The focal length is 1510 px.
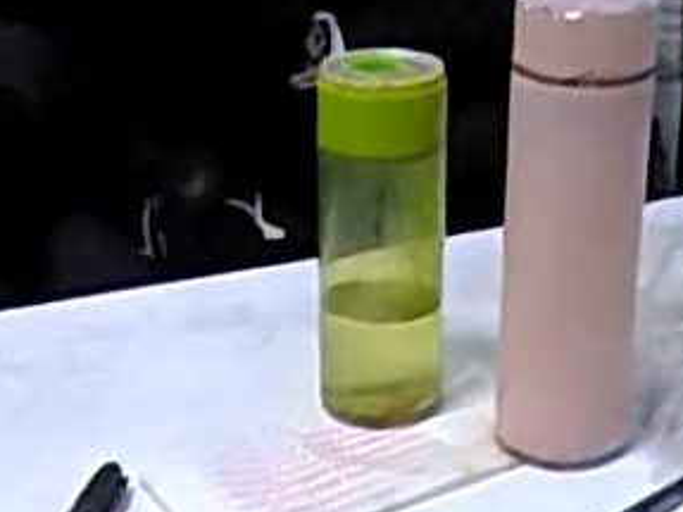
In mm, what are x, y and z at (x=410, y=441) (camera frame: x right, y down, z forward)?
(36, 97, 794)

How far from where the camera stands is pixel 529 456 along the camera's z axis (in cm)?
77.7

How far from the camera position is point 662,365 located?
76.4cm

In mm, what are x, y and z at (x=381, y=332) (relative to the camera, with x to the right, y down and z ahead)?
(21, 40, 804)

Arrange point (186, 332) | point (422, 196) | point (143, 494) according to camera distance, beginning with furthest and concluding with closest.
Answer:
point (186, 332) → point (422, 196) → point (143, 494)

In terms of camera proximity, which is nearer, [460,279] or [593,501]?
[593,501]

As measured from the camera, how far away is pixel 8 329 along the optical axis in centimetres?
91.9

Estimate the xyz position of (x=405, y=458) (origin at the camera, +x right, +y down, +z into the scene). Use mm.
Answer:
(32, 102, 771)

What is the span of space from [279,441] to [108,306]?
0.212 meters

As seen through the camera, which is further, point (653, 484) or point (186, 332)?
point (186, 332)

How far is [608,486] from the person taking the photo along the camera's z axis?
2.448ft

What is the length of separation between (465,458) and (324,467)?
73mm

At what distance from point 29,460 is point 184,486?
0.079m

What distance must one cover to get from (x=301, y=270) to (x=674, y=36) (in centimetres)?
68.6

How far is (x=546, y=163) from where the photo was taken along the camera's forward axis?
0.717 metres

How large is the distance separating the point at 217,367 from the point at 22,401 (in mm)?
118

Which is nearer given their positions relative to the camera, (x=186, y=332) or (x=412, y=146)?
(x=412, y=146)

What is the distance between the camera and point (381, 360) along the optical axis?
31.86 inches

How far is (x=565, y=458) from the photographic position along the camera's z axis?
0.788 m

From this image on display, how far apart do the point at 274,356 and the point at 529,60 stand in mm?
248

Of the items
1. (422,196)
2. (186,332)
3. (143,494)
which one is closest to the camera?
(143,494)

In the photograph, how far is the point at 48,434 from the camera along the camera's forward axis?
0.774 m

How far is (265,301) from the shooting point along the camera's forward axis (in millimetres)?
970
